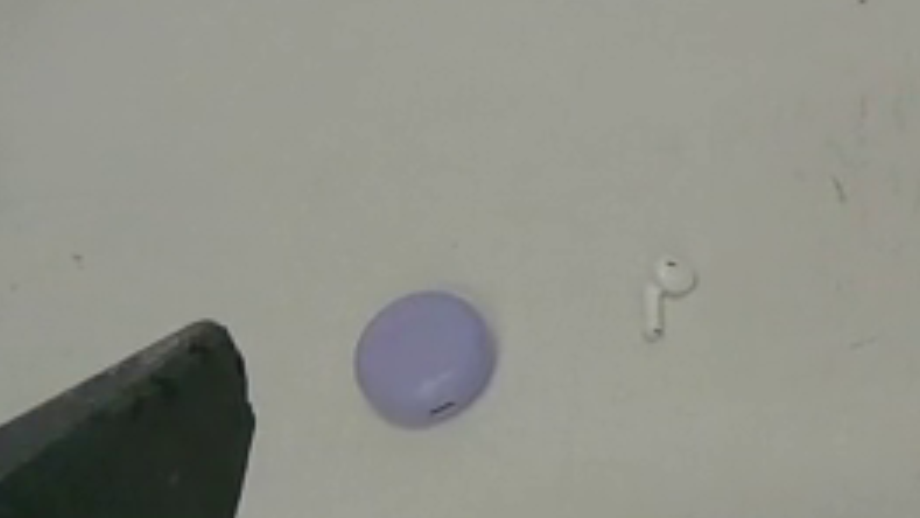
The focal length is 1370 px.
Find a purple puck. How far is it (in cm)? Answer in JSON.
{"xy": [425, 351], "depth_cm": 47.7}
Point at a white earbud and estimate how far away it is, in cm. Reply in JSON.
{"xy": [673, 281], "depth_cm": 49.7}
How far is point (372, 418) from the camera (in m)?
0.488
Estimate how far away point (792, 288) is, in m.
0.487
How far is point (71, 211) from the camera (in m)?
0.589
